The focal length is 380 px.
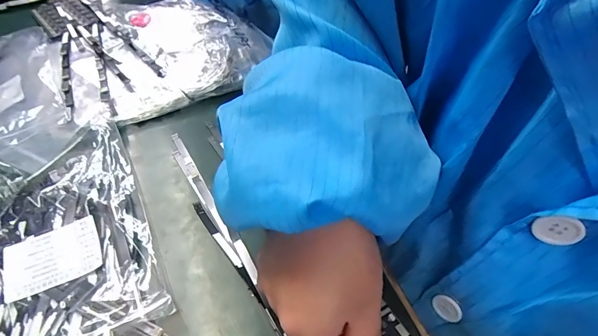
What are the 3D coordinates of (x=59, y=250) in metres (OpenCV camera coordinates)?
(-0.187, 0.064, 0.272)

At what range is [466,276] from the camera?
0.238m

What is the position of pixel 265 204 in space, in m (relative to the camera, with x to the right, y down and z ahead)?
(-0.016, 0.017, 0.171)

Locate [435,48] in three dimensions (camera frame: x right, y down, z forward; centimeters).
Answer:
(6.3, -5.6, 19.2)

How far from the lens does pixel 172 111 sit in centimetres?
38.2

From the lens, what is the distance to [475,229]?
0.223 metres

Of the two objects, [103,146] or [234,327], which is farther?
[103,146]

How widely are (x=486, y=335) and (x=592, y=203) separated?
12.3 cm

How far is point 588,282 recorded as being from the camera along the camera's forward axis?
0.192 m

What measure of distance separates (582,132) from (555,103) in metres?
0.016

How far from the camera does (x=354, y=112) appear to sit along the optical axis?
18.3 centimetres

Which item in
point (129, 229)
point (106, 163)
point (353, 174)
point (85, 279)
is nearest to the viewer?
point (353, 174)

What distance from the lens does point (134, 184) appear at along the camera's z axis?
0.314 metres

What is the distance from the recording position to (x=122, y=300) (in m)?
0.240

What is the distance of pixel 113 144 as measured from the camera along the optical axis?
0.339 metres

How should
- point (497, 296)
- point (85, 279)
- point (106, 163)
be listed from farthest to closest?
1. point (106, 163)
2. point (85, 279)
3. point (497, 296)

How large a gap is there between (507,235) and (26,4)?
689 mm

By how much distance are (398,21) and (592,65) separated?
0.092 m

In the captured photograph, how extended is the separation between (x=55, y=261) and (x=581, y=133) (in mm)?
323

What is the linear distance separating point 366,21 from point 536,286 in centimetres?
16.9

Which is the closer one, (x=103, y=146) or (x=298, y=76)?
(x=298, y=76)

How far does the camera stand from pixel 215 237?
287 millimetres

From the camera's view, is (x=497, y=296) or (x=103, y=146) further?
(x=103, y=146)
